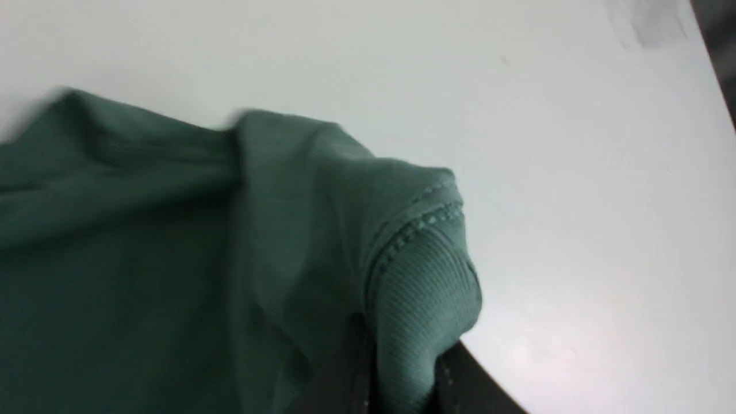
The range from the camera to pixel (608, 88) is 392 mm.
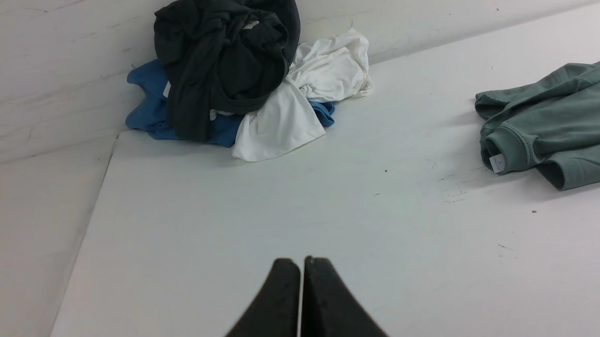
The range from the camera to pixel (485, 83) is 724 mm.
